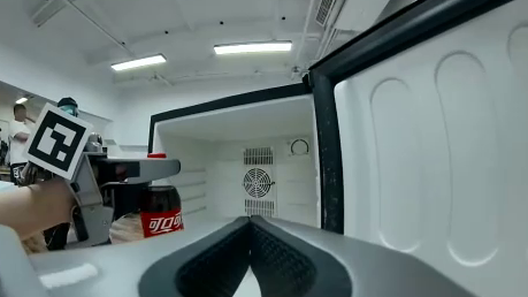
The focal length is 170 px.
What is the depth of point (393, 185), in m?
0.116
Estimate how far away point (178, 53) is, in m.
3.506
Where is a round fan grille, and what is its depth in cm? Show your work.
Position in the image: (258, 184)
Endpoints: (247, 172), (267, 193)
Size in pixels = sqrt((267 - 247)**2 + (193 - 172)**2) = 29 px
Real size ~ 8.0 cm
Distance = focal length * real size / size in pixels = 170 * 8.0 / 29 = 46.9 cm
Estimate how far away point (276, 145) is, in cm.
47.0
